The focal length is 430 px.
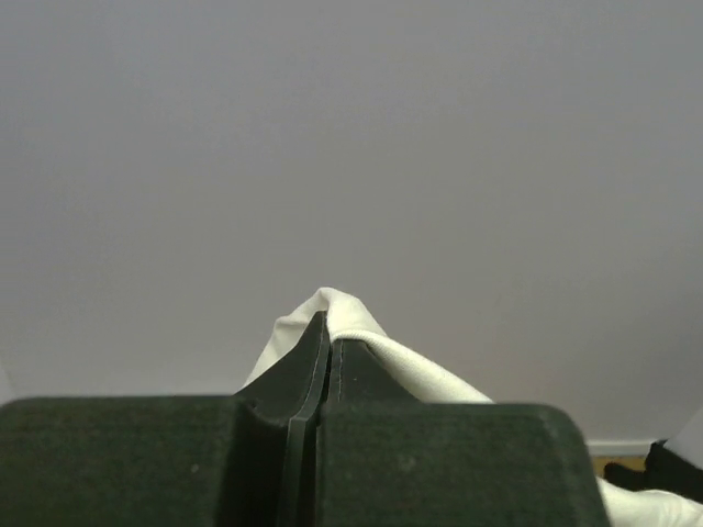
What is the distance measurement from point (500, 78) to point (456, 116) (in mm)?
58

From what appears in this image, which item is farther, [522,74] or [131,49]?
[522,74]

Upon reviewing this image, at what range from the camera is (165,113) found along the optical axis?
1.392 ft

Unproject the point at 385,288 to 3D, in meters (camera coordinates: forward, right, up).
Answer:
(0.581, 0.041, -0.026)

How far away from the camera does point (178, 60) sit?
0.40 m

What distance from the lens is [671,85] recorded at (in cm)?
48.4

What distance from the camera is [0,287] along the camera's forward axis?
50.0cm

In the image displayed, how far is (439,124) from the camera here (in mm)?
470

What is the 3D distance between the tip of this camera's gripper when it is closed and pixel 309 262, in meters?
0.40

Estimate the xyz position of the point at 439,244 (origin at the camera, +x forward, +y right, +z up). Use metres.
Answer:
(0.555, 0.110, 0.032)

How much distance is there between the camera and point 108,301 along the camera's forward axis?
1.744ft

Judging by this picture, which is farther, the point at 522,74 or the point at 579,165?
the point at 579,165

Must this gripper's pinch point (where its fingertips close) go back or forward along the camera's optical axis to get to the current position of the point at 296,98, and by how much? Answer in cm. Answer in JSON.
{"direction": "forward", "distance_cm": 28.6}

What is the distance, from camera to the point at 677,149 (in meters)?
0.53

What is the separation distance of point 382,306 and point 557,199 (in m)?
0.27

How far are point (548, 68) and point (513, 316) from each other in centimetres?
34.5

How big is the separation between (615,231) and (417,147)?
1.042 ft

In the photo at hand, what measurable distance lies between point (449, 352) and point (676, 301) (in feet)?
1.23

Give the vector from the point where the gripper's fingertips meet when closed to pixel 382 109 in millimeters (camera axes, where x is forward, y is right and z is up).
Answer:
(304, 36, 187)

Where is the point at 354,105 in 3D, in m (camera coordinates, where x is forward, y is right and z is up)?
(0.447, 0.000, 0.170)

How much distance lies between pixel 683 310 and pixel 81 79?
2.880ft

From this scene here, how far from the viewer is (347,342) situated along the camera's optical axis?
11.2cm

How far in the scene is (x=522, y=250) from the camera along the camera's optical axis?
1.903 feet

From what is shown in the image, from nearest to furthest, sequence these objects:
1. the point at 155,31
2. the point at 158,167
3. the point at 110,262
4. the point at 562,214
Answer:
the point at 155,31 → the point at 158,167 → the point at 110,262 → the point at 562,214

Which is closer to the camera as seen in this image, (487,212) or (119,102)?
(119,102)

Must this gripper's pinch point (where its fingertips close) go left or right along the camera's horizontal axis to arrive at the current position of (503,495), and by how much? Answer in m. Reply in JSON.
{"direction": "right", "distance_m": 0.017}

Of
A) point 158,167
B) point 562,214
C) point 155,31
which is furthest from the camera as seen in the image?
point 562,214
